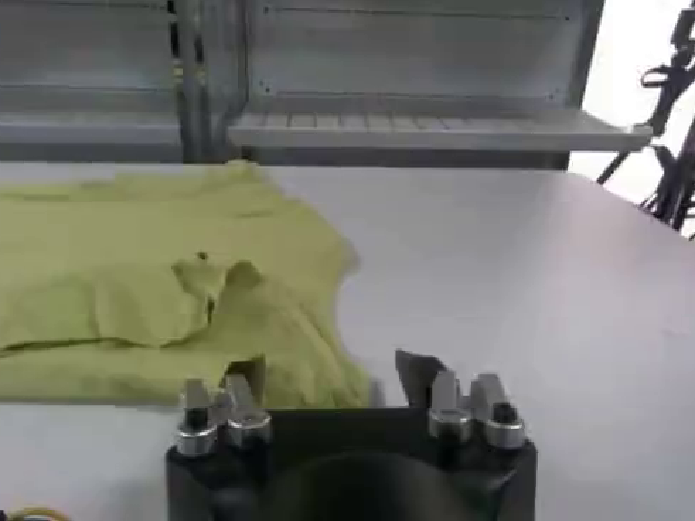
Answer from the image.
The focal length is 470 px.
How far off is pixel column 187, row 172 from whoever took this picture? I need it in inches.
Roughly 20.7 in from the viewpoint.
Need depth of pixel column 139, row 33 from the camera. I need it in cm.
121.1 cm, roughly.
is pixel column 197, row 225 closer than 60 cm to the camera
yes
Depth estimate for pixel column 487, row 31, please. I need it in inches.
I'd say 50.0 in.
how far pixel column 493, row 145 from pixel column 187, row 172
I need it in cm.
Estimated: 72.5 cm.
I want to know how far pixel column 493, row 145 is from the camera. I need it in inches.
About 40.7 in.
